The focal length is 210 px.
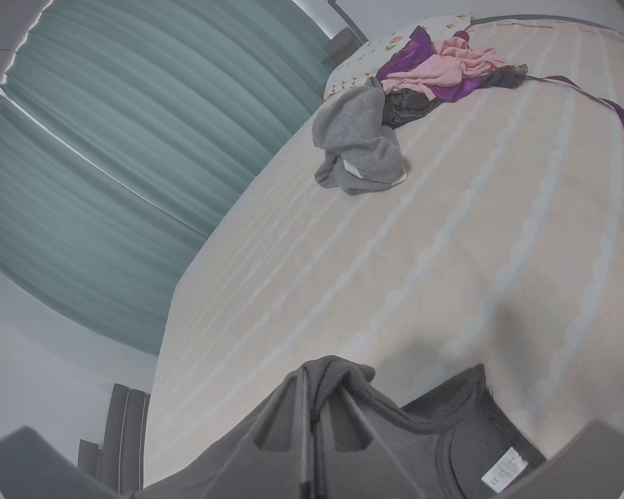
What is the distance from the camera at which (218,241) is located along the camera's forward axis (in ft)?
3.04

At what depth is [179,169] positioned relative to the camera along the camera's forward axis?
1196mm

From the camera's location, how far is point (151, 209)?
1253 mm

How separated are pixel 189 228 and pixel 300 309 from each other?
147.6cm

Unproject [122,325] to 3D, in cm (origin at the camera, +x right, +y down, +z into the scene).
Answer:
(-192.8, 74.2, 152.9)

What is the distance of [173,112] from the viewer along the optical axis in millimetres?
1016

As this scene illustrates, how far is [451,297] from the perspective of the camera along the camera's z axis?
164 mm

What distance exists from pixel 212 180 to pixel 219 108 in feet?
1.60

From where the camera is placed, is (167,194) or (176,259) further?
(176,259)

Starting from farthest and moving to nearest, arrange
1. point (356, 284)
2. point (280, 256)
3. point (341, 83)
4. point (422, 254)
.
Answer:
1. point (341, 83)
2. point (280, 256)
3. point (356, 284)
4. point (422, 254)

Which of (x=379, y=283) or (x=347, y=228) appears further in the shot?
(x=347, y=228)

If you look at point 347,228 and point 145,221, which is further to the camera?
point 145,221

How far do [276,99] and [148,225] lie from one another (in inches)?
50.78

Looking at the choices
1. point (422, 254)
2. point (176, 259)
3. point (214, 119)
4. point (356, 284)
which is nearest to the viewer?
point (422, 254)

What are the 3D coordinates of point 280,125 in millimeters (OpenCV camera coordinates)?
(-213, -869, 1318)

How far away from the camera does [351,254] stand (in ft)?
0.93

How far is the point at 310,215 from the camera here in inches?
16.46

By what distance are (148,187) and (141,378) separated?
1.93 meters

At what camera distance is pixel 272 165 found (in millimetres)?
970

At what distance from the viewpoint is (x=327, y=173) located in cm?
42.8

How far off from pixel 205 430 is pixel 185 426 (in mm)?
117

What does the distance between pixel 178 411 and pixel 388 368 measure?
0.55m

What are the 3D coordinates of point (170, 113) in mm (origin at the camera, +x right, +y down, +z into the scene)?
(-880, -877, 1009)
